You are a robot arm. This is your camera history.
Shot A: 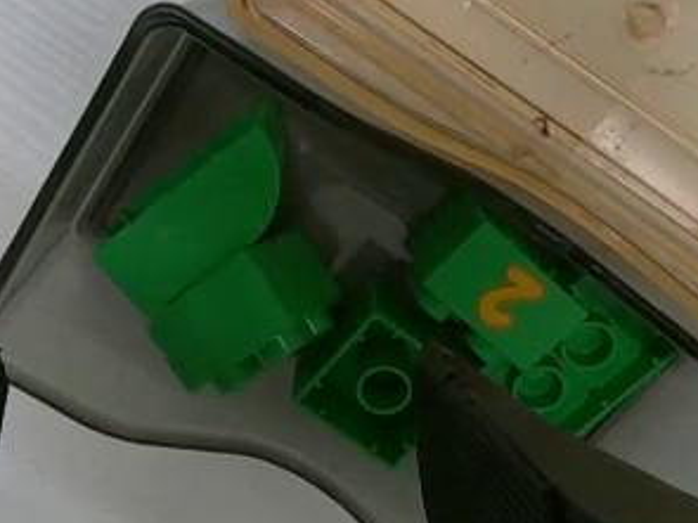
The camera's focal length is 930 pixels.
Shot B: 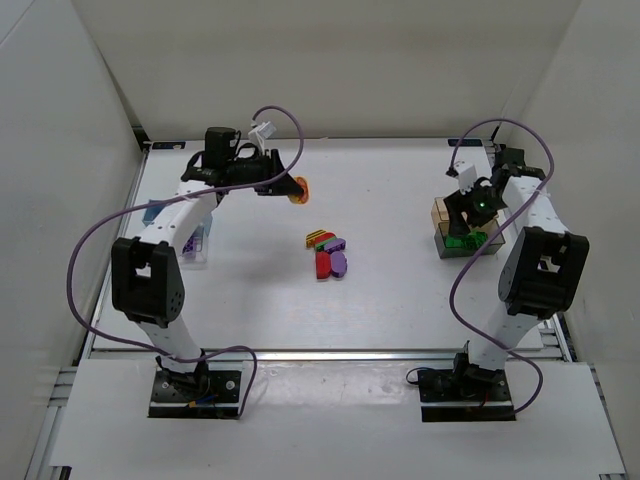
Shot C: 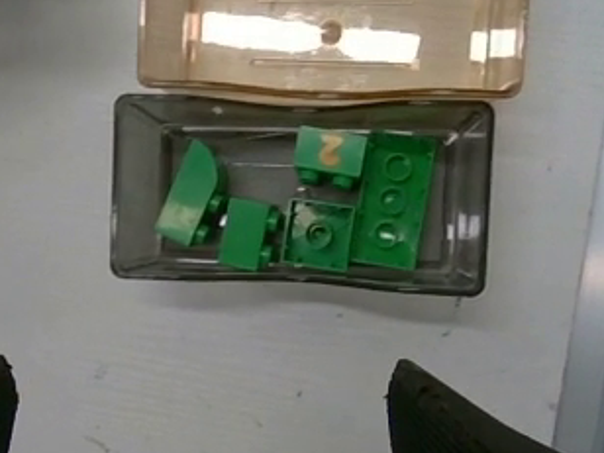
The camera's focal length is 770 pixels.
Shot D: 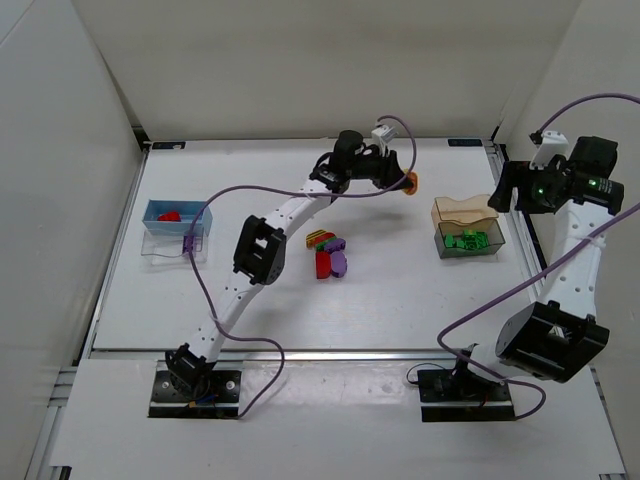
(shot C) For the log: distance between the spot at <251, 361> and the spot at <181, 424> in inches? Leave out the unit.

2.0

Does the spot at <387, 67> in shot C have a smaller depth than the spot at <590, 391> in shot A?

no

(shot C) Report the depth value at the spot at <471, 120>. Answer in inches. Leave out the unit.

13.6

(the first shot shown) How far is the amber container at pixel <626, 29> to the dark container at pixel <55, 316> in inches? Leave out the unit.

5.5

